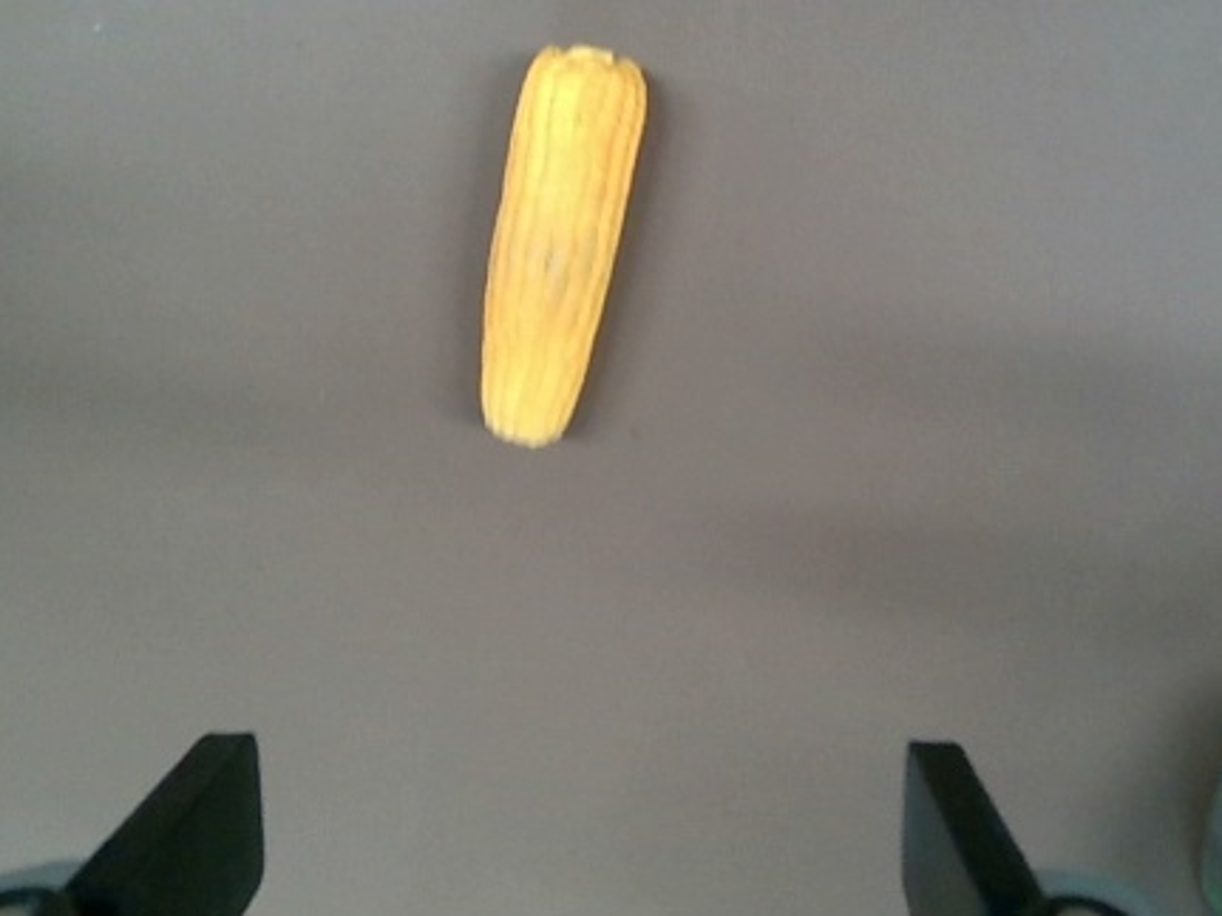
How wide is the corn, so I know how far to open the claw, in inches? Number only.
1.8
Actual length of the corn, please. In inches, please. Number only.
6.1
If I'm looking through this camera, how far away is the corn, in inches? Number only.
15.9
